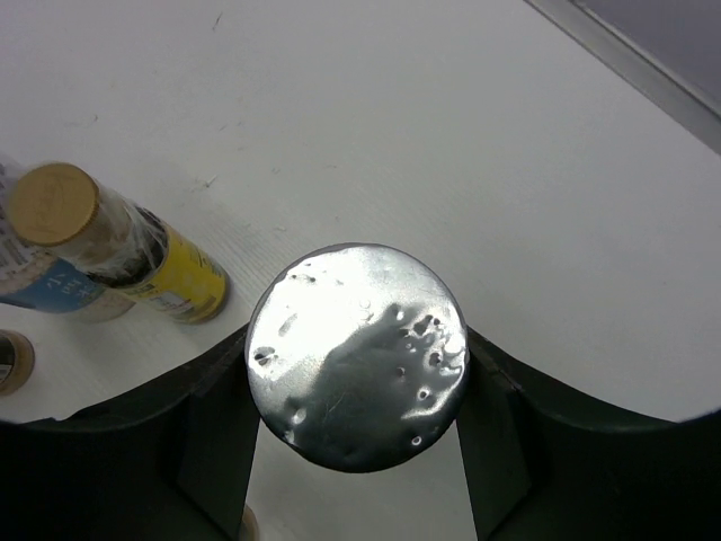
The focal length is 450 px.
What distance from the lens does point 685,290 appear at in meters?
0.30

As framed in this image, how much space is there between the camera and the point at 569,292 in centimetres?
29.5

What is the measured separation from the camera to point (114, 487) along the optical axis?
0.06 meters

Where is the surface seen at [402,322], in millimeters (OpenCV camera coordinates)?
(11, 13, 109)

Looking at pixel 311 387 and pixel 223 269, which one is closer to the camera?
pixel 311 387

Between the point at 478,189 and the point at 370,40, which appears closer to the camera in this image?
the point at 478,189

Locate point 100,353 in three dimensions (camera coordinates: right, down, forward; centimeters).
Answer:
(-15.7, 5.2, 27.0)

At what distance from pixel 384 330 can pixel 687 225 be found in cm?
30.9

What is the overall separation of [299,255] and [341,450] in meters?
0.20

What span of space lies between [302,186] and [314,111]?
0.193 feet

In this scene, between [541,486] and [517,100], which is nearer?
[541,486]

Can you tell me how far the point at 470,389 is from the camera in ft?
0.38

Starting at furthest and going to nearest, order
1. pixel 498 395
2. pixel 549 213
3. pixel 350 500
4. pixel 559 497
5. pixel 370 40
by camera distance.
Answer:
pixel 370 40 → pixel 549 213 → pixel 350 500 → pixel 498 395 → pixel 559 497

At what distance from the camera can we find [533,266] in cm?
29.8

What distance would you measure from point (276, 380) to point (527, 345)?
222mm

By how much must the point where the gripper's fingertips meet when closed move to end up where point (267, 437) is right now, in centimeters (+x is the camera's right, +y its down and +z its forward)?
(-5.3, 8.0, 11.5)

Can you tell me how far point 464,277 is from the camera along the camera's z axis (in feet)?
0.96

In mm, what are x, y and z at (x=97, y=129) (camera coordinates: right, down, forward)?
(-180, -97, 305)

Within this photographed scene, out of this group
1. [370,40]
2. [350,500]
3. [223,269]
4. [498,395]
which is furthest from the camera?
[370,40]

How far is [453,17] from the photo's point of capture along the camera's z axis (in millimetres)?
343

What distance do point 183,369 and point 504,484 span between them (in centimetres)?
7.3

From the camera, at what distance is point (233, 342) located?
121mm

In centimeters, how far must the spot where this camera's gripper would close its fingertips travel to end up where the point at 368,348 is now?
4.2

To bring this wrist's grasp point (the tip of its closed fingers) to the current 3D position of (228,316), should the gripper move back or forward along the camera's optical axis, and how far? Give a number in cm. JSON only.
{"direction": "forward", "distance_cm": 13.1}

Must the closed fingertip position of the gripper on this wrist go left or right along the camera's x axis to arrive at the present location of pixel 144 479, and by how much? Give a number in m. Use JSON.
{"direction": "left", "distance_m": 0.032}

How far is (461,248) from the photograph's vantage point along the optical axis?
29.8cm

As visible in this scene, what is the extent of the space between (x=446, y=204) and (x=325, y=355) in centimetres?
22.0
